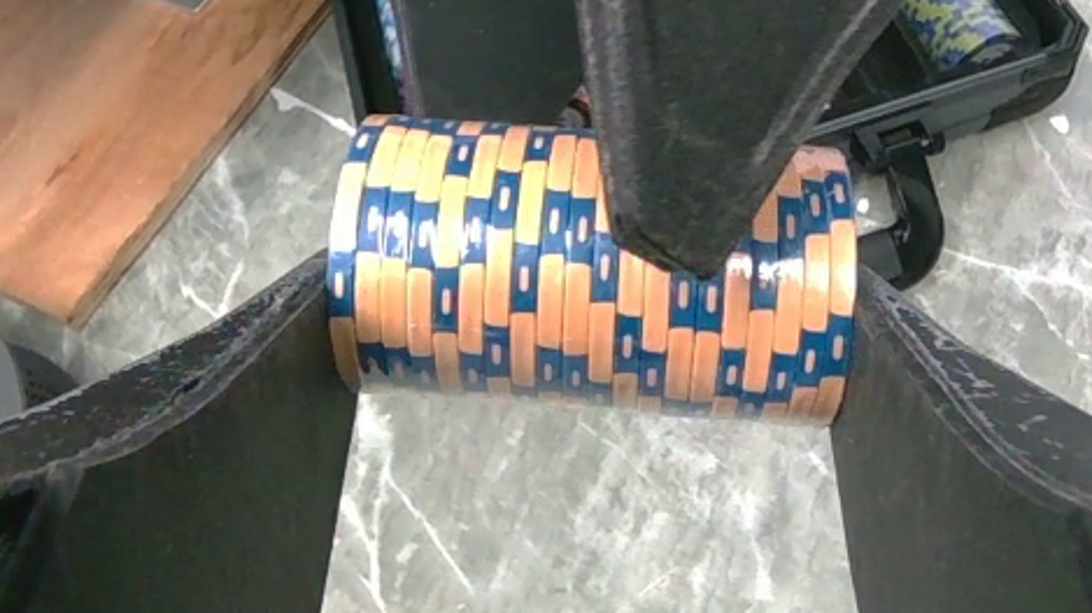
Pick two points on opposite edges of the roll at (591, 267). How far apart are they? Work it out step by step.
Real size ~ 6.6 cm
Edges: (331, 247), (858, 288)
Size in pixels = sqrt((858 - 331)**2 + (288 - 247)**2) = 529 px
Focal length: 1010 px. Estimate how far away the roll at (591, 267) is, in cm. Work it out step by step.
Distance = focal length * real size / size in pixels = 1010 * 6.6 / 529 = 12.6 cm
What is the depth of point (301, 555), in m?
0.110
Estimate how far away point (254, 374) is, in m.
0.097
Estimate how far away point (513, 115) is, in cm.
18.2
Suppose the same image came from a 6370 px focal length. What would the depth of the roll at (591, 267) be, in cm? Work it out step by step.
Distance = focal length * real size / size in pixels = 6370 * 6.6 / 529 = 79.5 cm
